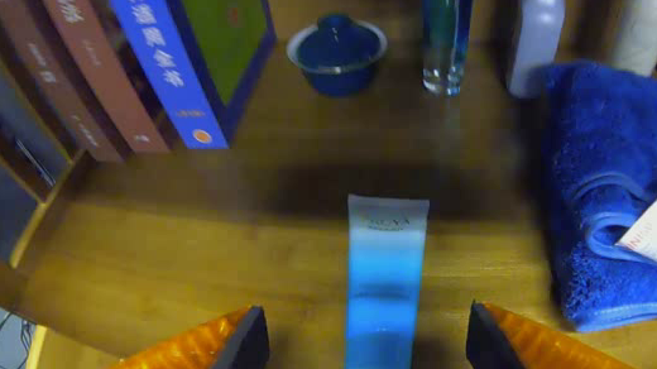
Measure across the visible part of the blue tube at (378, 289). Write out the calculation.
True size ≈ 3.9 cm
Endpoints: (347, 288), (418, 292)
Size in pixels = √((418 - 347)² + (292 - 288)²) = 71 px
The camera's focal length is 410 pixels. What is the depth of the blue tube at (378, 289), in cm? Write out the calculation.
Depth = focal length × true size / size in pixels = 410 × 3.9 / 71 = 22.5 cm
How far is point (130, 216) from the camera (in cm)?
27.2
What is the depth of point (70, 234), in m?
0.257
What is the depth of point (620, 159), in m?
0.183
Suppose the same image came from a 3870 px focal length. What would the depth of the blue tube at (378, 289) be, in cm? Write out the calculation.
Depth = focal length × true size / size in pixels = 3870 × 3.9 / 71 = 212.6 cm
